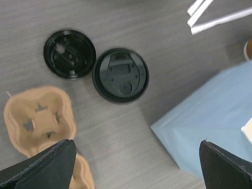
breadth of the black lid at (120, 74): 8.6cm
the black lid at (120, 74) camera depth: 33.8cm
